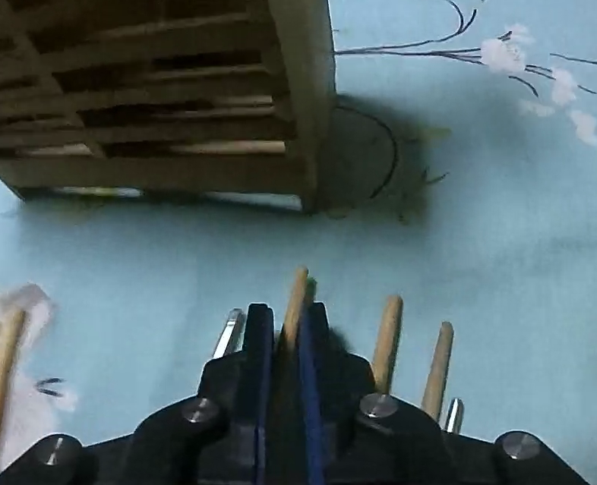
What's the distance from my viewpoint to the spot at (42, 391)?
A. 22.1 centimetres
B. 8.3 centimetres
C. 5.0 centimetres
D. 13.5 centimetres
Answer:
D
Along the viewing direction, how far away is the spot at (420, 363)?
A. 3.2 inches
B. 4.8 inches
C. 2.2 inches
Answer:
B
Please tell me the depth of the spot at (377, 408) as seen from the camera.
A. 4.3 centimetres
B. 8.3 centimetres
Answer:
B
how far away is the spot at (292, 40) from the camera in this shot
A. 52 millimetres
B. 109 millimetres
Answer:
B
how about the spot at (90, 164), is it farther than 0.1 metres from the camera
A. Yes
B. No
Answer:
A
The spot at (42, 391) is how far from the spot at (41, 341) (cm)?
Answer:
1.9 centimetres
